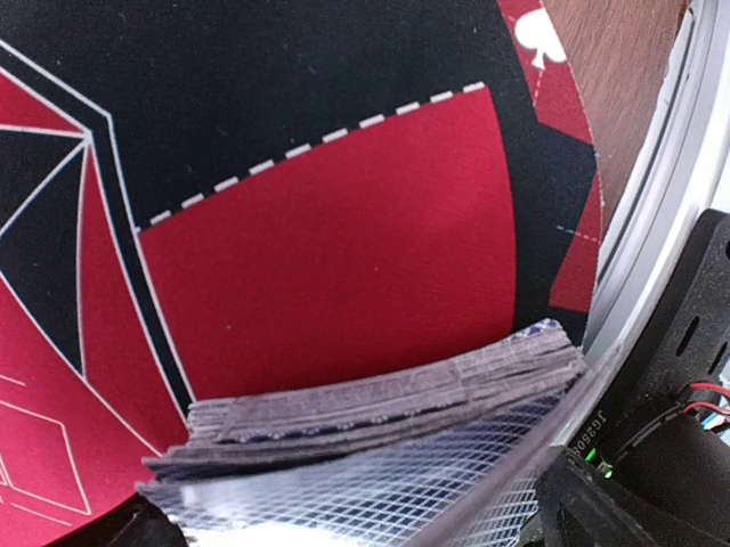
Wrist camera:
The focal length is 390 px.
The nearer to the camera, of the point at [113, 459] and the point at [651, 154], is the point at [113, 459].
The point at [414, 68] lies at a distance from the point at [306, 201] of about 1.3 in.
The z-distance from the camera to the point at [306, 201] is 2.9 in.
